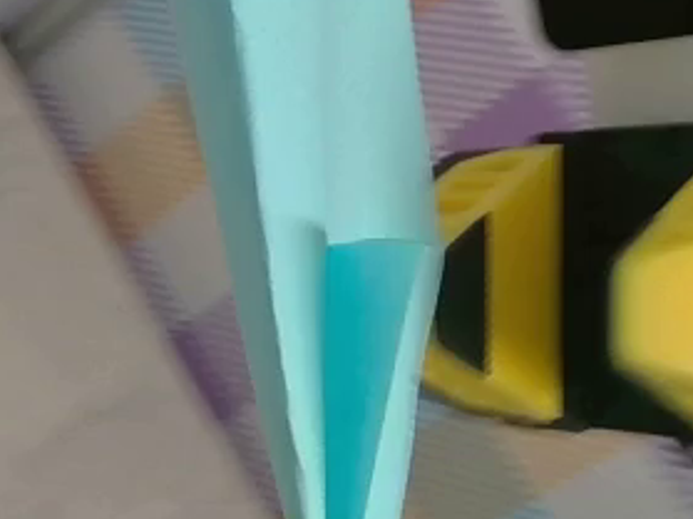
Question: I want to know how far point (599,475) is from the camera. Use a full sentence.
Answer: Point (599,475) appears at a camera distance of 28.3 inches.

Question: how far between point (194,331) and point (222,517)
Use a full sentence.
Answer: The direct distance between point (194,331) and point (222,517) works out to 7.7 inches.

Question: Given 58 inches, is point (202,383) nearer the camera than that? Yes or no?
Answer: Yes.

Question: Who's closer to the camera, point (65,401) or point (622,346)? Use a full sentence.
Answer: Between point (65,401) and point (622,346), the one that comes first in depth is point (622,346).

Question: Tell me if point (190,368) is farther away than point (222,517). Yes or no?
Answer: Yes.

